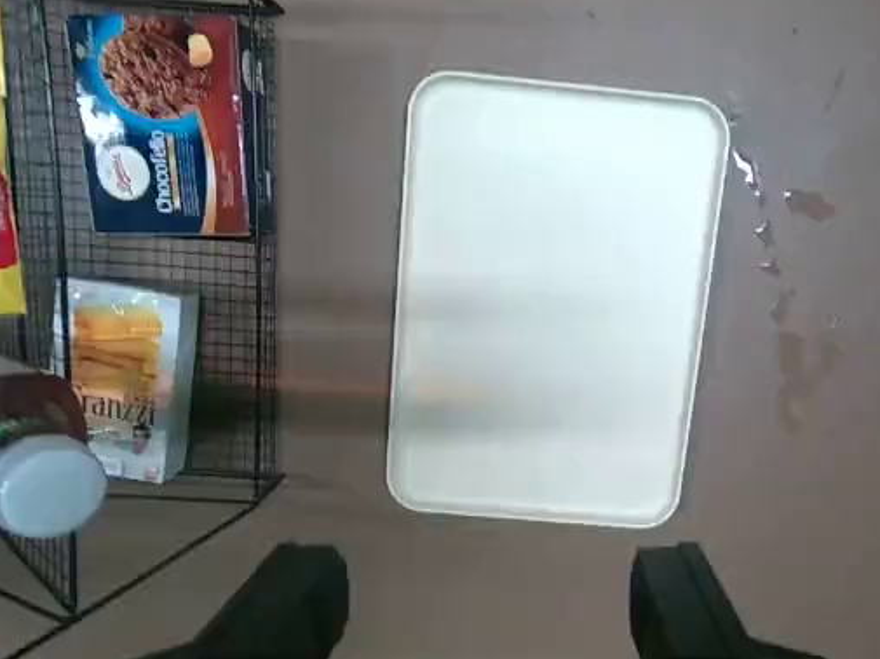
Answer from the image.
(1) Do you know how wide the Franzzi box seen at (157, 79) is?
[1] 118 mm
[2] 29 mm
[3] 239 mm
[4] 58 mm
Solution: [1] 118 mm
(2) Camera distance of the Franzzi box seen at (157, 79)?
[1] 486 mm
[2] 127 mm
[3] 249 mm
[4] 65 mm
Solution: [1] 486 mm
